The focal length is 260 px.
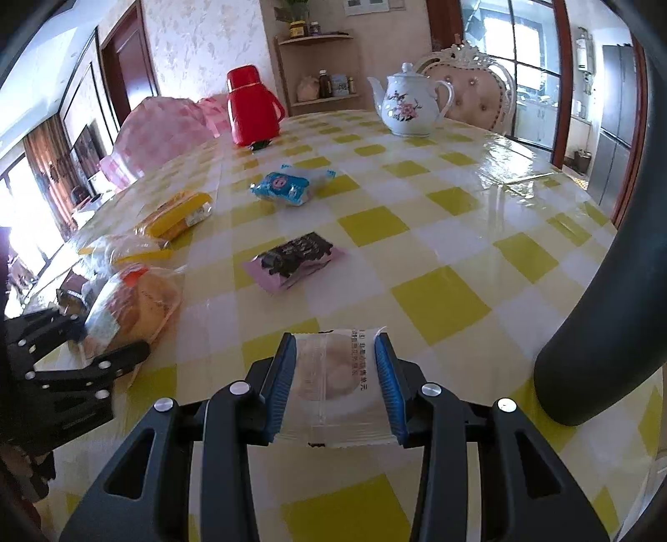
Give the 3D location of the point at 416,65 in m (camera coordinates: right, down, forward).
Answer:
(0.408, -1.066, 0.913)

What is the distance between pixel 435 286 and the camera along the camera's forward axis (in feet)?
0.60

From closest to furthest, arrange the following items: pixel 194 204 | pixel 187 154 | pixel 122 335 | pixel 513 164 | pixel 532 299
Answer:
pixel 122 335
pixel 532 299
pixel 194 204
pixel 513 164
pixel 187 154

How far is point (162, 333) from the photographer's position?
18.2 centimetres

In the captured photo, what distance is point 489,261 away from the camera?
0.628 feet

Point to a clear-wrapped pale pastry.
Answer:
[333,375]

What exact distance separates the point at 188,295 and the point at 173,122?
1302 mm

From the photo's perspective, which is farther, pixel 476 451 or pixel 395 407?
pixel 476 451

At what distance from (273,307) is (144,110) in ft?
4.76

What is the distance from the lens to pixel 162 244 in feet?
0.78

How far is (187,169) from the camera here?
577 millimetres

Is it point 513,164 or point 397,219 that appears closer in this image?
point 397,219

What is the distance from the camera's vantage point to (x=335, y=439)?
8.5 cm

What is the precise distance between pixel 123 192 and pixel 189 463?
0.96 meters

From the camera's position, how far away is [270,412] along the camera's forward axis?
7.0 centimetres

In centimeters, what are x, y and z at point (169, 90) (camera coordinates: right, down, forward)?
(-112.3, -126.4, 111.0)

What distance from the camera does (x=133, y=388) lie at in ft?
0.47

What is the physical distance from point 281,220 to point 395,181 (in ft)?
0.52
